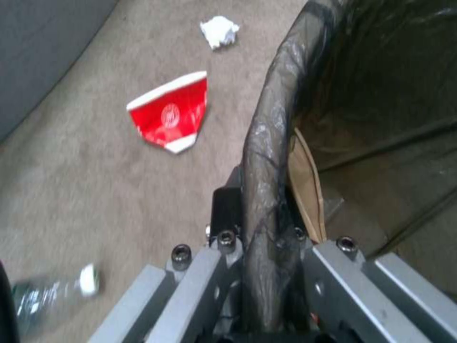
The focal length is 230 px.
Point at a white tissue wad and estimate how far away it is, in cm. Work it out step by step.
Location: (219, 31)
Opposite edges: (205, 38), (237, 24)
Size in the image = √((237 − 205)² + (38 − 24)²) = 35 px
Real size ≈ 9.6 cm
Distance = focal length × real size / size in the image = 230 × 9.6 / 35 = 63.1 cm
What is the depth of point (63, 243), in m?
0.41
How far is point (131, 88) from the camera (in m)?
0.59
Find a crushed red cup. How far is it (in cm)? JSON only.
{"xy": [170, 114], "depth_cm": 51.0}
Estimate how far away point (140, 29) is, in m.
0.69
